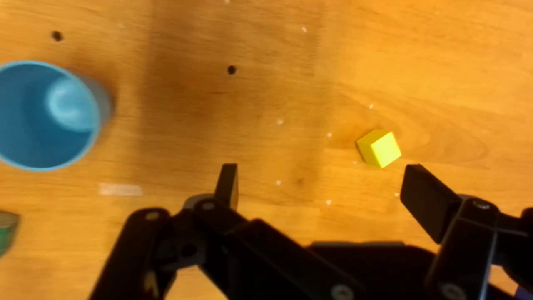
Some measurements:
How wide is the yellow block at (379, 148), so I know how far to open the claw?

~4.2 centimetres

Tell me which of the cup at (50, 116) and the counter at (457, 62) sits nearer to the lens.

the cup

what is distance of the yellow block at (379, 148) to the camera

~33.6 centimetres

